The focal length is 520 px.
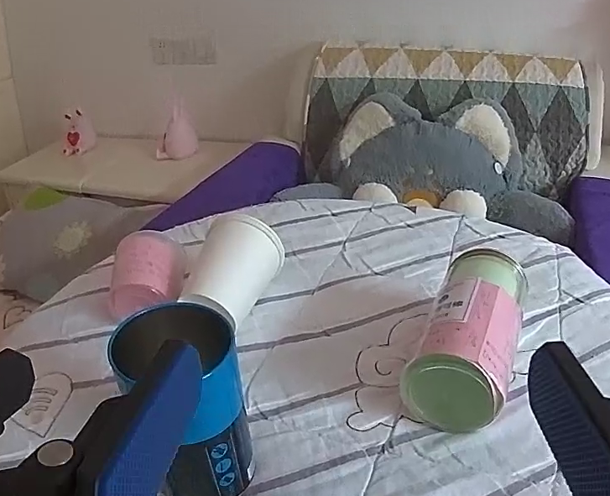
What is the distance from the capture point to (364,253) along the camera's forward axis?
50.9 cm

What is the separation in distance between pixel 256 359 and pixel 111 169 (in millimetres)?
1264

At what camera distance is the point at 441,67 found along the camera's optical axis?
111.1cm

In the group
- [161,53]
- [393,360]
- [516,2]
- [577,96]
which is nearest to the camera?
[393,360]

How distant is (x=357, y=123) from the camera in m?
1.095

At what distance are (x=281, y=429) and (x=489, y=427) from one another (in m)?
0.134

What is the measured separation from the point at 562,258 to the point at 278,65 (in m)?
1.119

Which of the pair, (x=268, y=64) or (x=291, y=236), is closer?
(x=291, y=236)

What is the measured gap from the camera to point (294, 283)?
47.3cm

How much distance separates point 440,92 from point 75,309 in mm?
911

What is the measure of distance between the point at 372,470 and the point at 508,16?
1159mm

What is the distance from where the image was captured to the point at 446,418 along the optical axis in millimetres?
304

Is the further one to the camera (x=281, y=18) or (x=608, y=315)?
(x=281, y=18)

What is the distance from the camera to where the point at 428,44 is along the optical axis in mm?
1212

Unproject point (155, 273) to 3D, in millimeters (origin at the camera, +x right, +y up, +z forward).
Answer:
(-123, -22, 415)

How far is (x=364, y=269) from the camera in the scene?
1.584 feet

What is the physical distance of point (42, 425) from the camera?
0.326 meters

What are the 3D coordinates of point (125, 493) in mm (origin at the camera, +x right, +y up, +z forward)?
(-32, -42, 78)

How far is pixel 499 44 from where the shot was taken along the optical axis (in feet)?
3.741

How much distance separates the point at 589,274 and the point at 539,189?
2.054 ft

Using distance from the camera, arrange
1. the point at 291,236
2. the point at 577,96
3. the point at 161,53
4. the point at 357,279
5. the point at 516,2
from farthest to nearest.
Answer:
1. the point at 161,53
2. the point at 516,2
3. the point at 577,96
4. the point at 291,236
5. the point at 357,279

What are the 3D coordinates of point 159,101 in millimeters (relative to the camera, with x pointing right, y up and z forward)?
(-485, 470, 1614)

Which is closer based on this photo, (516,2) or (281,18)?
(516,2)
